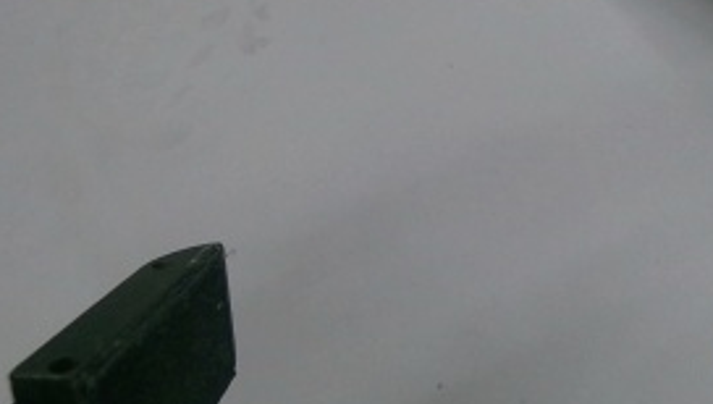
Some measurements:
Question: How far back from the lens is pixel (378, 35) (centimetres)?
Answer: 23.6

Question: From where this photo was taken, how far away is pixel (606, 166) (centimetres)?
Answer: 17.3

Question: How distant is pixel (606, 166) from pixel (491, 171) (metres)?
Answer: 0.036

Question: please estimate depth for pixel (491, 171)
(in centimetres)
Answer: 18.1

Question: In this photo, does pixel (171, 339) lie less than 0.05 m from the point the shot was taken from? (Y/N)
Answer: N

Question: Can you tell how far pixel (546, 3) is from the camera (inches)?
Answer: 9.0

